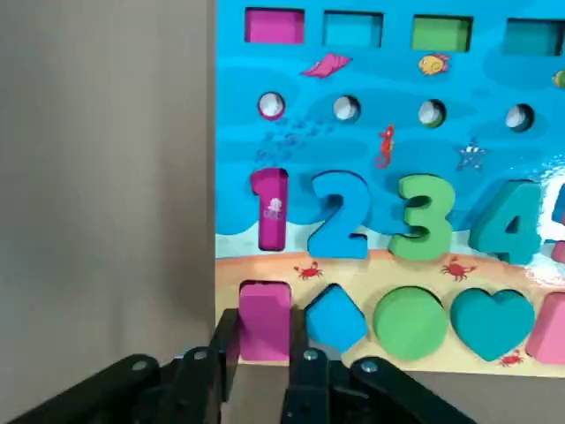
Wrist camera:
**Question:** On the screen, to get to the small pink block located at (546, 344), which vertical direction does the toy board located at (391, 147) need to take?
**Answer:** down

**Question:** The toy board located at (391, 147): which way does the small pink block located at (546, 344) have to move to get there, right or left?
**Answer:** left

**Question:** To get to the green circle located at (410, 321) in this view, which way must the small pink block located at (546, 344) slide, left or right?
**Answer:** left

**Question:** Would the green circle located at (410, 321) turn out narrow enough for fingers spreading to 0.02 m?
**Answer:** no

